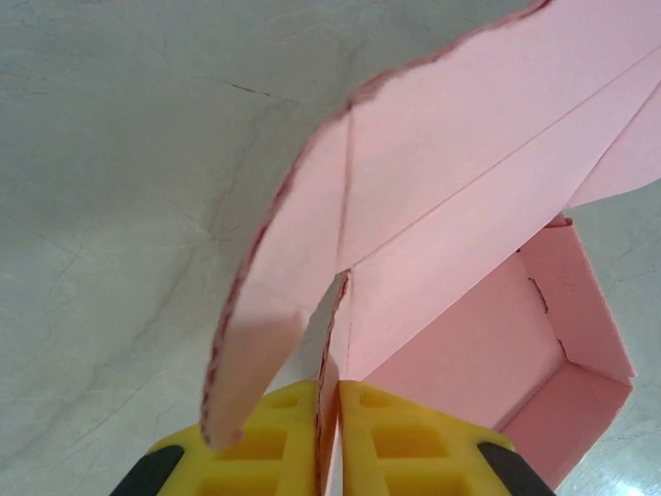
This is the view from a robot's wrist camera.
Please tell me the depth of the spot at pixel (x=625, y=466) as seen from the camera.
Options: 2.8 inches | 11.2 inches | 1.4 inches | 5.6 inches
11.2 inches
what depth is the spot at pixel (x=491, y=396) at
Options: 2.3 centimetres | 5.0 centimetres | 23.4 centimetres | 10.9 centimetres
23.4 centimetres
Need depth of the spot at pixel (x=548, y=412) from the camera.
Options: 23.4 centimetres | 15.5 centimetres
23.4 centimetres
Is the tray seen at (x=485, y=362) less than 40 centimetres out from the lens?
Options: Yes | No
Yes
